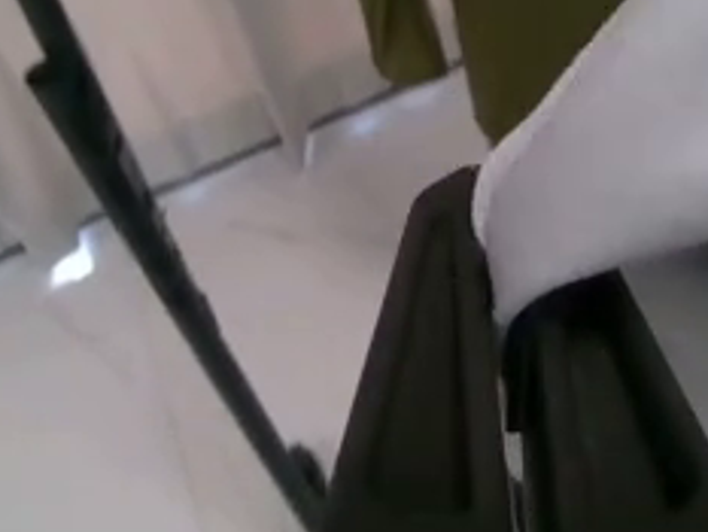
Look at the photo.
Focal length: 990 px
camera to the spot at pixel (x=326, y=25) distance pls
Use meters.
Its depth is about 1.54 meters.
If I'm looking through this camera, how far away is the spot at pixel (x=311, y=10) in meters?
Roughly 1.52 meters from the viewpoint.
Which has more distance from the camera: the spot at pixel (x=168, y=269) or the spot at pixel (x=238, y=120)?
It's the spot at pixel (x=238, y=120).
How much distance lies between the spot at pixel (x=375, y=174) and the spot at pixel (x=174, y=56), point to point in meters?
My estimate is 0.35 meters.
